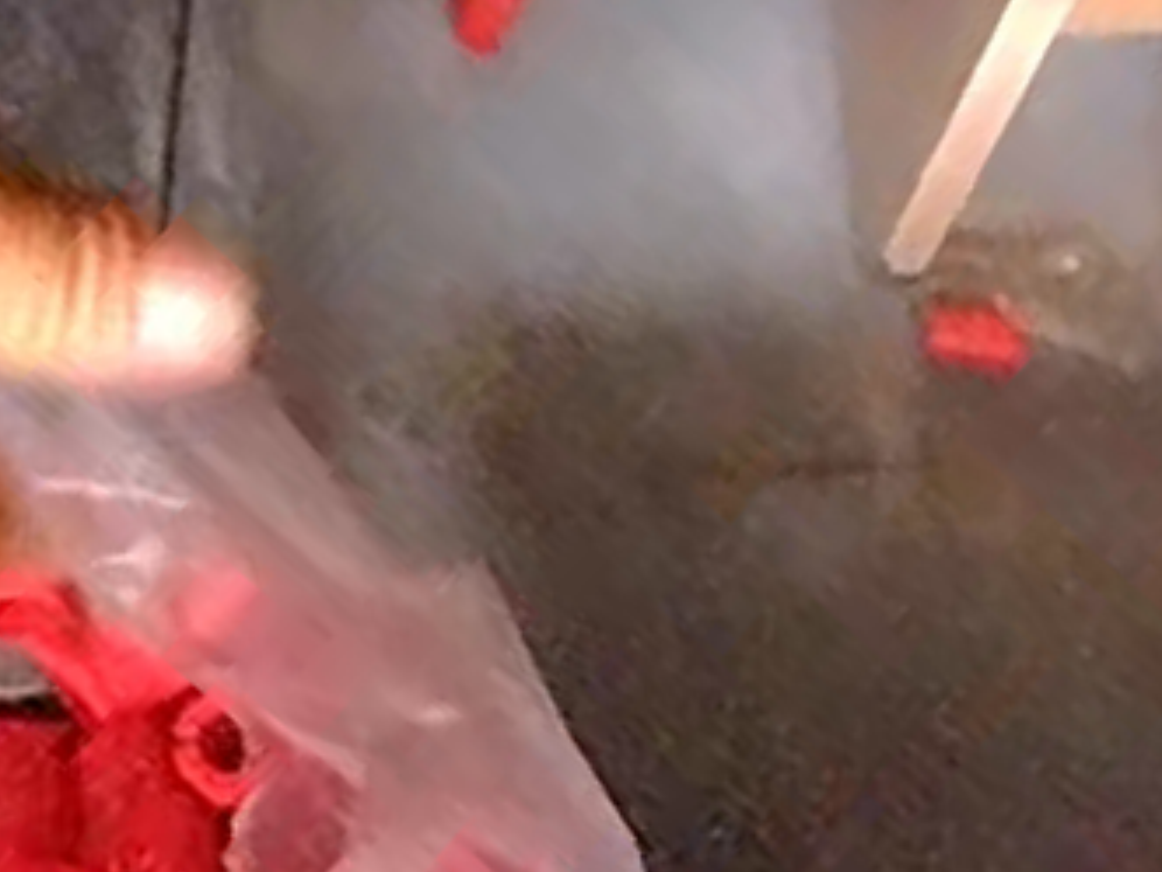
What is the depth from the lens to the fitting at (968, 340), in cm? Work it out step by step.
Opposite edges: (920, 328), (1030, 347)
Real size across the line of sight ≈ 3.9 cm
Size in the image = √((1030 - 920)² + (347 - 328)²) = 112 px
Focal length ≈ 2110 px
Distance from the camera = focal length · real size / size in the image = 2110 · 3.9 / 112 = 73.5 cm
